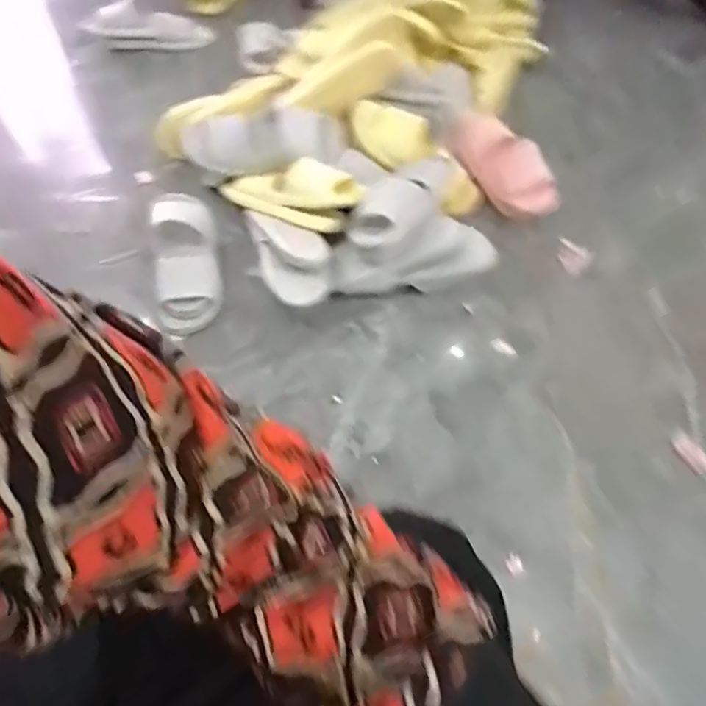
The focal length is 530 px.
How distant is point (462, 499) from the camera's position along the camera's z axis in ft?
2.40

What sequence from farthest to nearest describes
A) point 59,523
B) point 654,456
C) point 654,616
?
1. point 654,456
2. point 654,616
3. point 59,523

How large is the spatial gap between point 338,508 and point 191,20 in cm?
155.1

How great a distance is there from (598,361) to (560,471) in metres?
0.19

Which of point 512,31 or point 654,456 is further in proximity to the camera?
point 512,31

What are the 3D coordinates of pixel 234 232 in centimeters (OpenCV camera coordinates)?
(-22.4, -22.7, 100.3)

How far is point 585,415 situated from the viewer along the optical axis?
82.3cm

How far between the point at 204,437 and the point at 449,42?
1321 millimetres

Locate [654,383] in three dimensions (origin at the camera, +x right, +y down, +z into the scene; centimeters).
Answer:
(45.0, 4.6, 79.3)

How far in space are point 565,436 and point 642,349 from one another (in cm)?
17.6

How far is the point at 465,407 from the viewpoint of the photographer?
87.0 cm

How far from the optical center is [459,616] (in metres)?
0.22

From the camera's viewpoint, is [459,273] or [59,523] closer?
[59,523]

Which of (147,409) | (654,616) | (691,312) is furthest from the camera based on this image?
(691,312)

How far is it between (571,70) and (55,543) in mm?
1655

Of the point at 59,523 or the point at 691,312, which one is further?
the point at 691,312

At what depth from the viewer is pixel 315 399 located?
82.6 cm

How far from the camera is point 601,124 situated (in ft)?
4.01

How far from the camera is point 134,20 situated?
1263 mm

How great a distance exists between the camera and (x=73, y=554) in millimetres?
166

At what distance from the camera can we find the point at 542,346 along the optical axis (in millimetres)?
880

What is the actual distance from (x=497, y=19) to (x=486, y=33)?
35 millimetres

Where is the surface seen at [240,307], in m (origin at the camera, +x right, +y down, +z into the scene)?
(-0.192, -0.078, 0.906)
